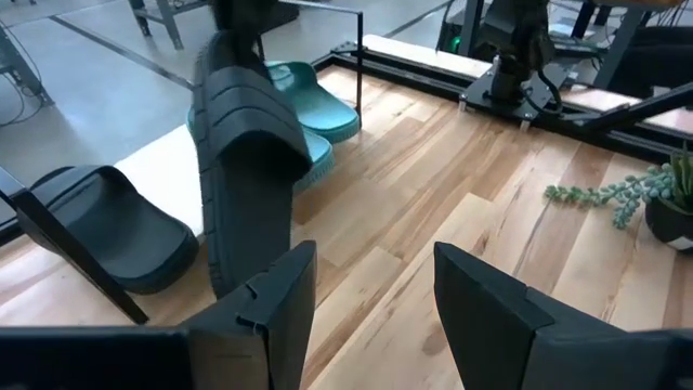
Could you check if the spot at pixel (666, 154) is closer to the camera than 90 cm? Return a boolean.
true
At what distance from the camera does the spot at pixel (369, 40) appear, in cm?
~84.6 cm
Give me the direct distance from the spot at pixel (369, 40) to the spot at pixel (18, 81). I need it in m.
~3.188 m
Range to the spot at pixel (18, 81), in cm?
~265.9 cm
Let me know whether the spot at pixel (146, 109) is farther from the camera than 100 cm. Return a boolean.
true
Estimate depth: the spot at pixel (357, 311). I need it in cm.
~35.9 cm
